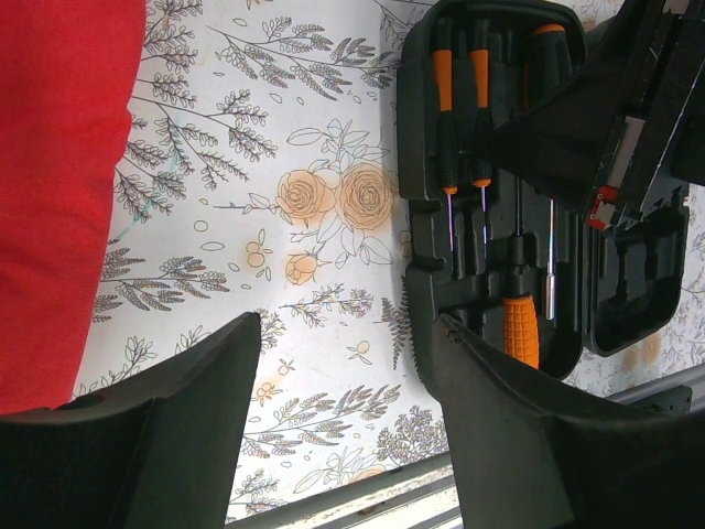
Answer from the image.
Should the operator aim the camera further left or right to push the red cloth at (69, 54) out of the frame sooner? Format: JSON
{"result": "right"}

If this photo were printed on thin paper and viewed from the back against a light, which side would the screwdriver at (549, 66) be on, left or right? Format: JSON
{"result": "left"}

